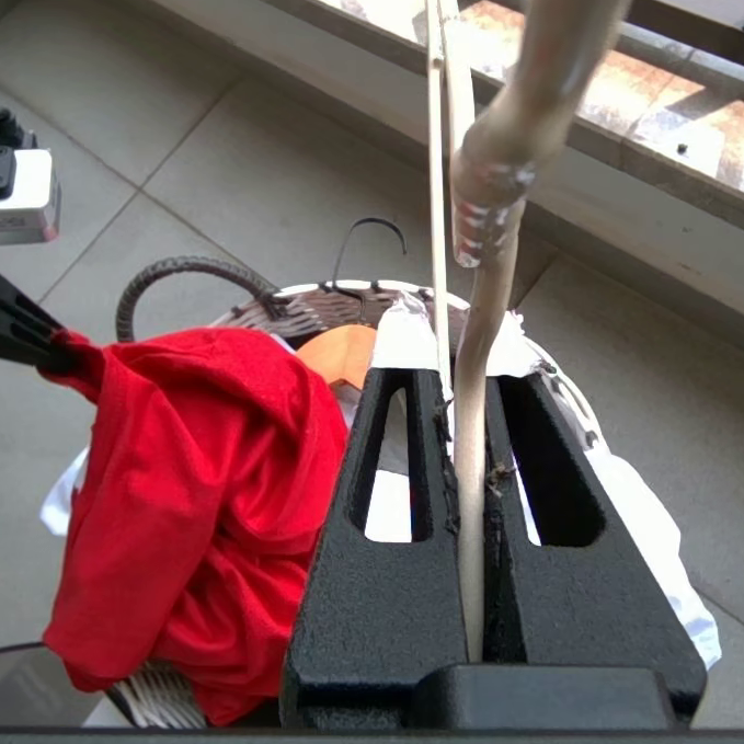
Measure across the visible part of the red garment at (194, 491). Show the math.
Physical size ≈ 22.4 cm
Edges: (193, 329), (197, 703)
Size in pixels = √((197 - 193)² + (703 - 329)²) = 374 px
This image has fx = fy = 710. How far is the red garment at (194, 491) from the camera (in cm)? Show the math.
Distance = focal length × physical size / size in pixels = 710 × 22.4 / 374 = 42.5 cm
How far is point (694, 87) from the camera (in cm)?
55.3
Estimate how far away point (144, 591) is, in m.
0.39
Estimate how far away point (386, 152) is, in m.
0.96
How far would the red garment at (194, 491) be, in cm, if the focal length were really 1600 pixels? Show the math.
Distance = focal length × physical size / size in pixels = 1600 × 22.4 / 374 = 95.8 cm
